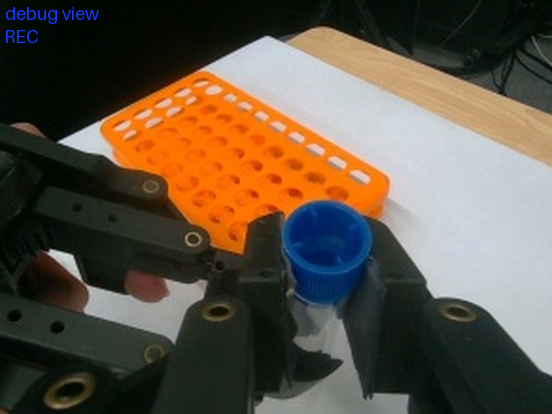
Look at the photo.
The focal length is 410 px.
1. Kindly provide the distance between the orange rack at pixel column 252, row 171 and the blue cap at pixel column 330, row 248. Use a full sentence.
In the real scene, the orange rack at pixel column 252, row 171 and the blue cap at pixel column 330, row 248 are separated by 236 mm, point to point.
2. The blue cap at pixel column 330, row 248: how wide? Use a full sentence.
The width of the blue cap at pixel column 330, row 248 is 17 mm.
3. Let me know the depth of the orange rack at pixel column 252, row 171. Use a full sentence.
The distance from the camera to the orange rack at pixel column 252, row 171 is 318 mm.
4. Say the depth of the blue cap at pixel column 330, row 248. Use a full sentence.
The camera depth at the blue cap at pixel column 330, row 248 is 89 mm.
